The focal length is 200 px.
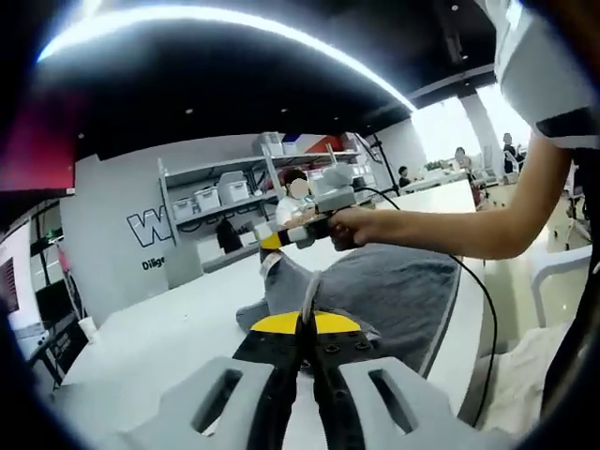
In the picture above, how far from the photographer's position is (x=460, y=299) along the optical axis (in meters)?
0.138

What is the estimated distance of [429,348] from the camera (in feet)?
0.358
